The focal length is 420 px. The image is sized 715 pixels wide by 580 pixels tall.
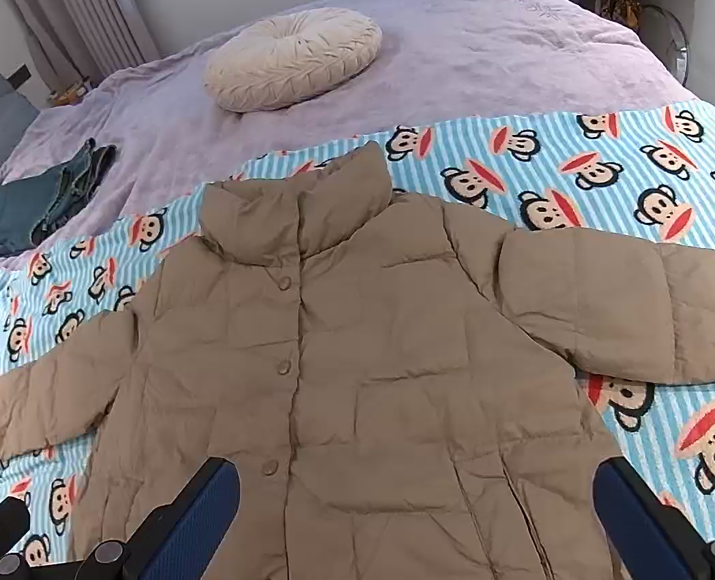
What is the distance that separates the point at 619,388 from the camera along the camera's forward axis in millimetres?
311

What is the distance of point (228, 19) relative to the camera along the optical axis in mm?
1564

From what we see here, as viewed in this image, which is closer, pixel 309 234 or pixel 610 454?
pixel 610 454

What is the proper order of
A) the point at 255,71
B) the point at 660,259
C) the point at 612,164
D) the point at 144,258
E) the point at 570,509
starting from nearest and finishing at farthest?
the point at 570,509
the point at 660,259
the point at 612,164
the point at 144,258
the point at 255,71

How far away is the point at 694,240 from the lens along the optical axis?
362mm

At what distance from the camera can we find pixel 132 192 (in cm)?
71.9

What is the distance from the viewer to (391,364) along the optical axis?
1.182ft

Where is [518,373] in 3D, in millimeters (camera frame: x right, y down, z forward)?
(130, 66, 319)

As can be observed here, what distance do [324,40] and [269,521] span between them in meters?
0.75

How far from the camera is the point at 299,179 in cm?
49.0

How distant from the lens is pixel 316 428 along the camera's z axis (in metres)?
0.34

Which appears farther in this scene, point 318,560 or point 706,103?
point 706,103

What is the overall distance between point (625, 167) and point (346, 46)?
0.53 m

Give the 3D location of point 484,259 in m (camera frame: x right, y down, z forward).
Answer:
(0.122, -0.031, 0.396)

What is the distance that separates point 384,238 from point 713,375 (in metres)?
0.35

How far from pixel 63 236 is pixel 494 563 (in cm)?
93.4

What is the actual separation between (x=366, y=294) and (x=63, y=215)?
80.6 cm

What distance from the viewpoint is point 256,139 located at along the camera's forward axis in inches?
26.89

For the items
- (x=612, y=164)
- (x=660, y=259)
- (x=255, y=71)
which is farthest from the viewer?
(x=255, y=71)

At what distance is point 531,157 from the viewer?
1.652 ft

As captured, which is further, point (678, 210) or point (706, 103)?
point (706, 103)

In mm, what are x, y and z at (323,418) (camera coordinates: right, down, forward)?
(-31, 108, 347)

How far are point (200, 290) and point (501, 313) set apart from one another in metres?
0.33
